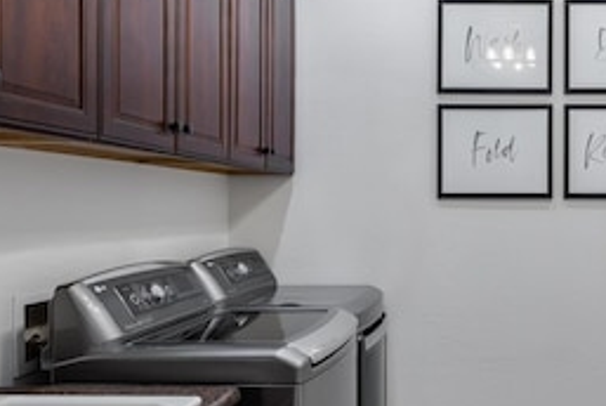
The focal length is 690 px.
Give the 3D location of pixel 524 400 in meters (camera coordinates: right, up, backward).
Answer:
(0.96, -0.86, -2.84)

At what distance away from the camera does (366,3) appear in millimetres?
3009

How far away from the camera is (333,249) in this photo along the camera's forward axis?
3.04m

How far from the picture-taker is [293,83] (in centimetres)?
304

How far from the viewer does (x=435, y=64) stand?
9.61 ft

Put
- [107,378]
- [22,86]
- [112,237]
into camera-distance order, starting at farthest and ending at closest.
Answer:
[112,237], [107,378], [22,86]

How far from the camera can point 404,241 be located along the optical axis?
2.97 m

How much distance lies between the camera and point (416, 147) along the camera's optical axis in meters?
2.96

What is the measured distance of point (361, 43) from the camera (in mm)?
3014

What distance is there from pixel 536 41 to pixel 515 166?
550 millimetres

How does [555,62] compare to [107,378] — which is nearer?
[107,378]

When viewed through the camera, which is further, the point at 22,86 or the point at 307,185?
the point at 307,185

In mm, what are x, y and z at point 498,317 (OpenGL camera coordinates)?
(849, -498, -2872)

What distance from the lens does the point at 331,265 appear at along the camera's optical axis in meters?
3.05

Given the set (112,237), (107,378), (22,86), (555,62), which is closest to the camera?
(22,86)

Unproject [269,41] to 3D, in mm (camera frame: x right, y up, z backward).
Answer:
(-100, 617, -2747)

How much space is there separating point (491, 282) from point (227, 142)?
128 cm

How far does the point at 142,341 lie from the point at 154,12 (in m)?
0.84

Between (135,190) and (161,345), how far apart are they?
80 cm

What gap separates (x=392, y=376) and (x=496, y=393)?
0.46 meters

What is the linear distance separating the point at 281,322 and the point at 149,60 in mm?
798

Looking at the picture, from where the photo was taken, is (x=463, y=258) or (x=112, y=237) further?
(x=463, y=258)

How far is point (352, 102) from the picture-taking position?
3.03m
